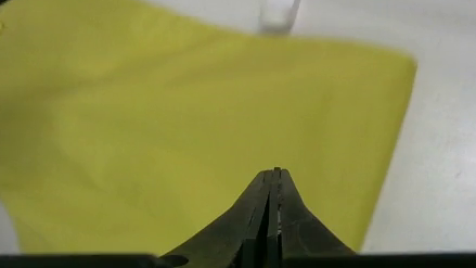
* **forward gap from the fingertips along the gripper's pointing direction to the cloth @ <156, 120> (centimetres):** 18.9
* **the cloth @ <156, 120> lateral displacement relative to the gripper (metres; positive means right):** -0.122
